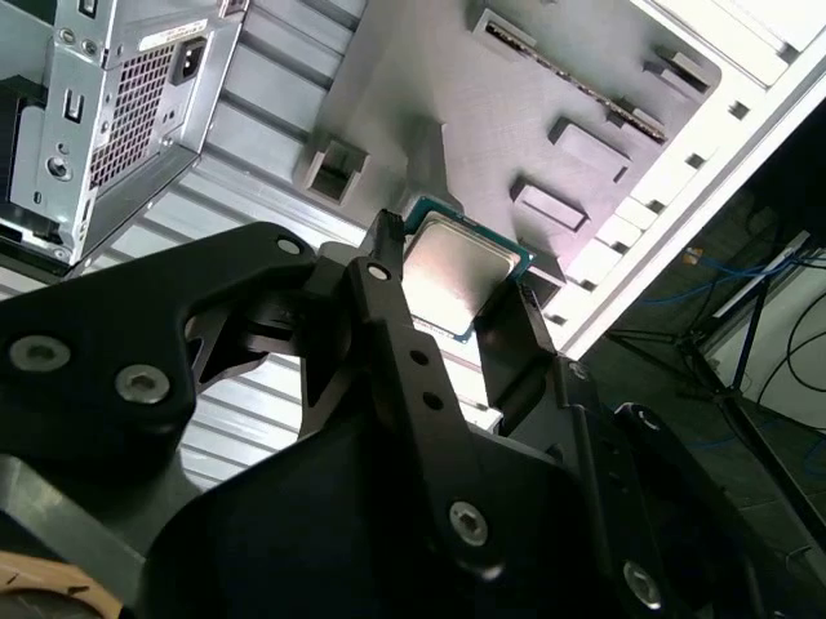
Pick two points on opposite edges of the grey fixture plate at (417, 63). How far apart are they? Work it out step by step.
Physical size ≈ 22.5 cm
Edge pixels: (335, 78), (662, 149)
Size in the image = √((662 - 335)² + (149 - 78)²) = 335 px
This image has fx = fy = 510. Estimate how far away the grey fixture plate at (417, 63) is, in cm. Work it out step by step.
Depth = focal length · physical size / size in the image = 510 · 22.5 / 335 = 34.3 cm
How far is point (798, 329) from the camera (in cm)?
133.1
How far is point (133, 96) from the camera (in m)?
0.239
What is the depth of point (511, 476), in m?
0.082
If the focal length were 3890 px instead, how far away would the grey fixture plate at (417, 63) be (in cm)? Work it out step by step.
Depth = focal length · physical size / size in the image = 3890 · 22.5 / 335 = 261.3 cm
